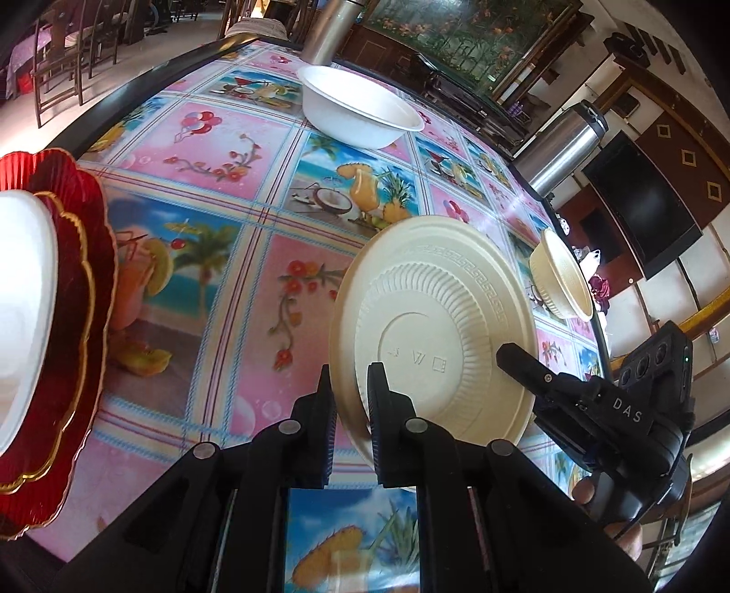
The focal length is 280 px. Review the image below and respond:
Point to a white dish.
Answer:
(20, 292)

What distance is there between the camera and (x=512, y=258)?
0.32 metres

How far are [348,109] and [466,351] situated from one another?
0.720 feet

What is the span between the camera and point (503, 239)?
13.15 inches

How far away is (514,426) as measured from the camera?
0.15m

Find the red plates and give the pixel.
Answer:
(77, 292)

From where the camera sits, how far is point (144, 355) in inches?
4.37

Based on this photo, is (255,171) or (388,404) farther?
(255,171)

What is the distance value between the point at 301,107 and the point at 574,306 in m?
0.41

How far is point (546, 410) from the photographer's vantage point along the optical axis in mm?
147

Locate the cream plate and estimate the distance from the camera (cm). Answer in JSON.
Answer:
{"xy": [437, 329], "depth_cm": 18.9}

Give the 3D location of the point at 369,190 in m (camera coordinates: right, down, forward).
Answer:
(0.017, -0.100, 0.247)

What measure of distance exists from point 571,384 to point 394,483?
0.454ft

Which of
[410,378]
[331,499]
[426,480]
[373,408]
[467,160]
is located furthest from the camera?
[467,160]

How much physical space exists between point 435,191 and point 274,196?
0.19 meters

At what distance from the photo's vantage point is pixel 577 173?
191.0 centimetres

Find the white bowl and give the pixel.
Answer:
(360, 106)

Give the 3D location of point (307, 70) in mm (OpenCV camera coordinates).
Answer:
(-46, -248, 227)

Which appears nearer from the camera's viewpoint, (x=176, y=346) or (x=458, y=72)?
(x=176, y=346)

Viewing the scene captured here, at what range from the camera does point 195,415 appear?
0.11 m

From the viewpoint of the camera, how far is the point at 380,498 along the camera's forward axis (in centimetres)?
12.5
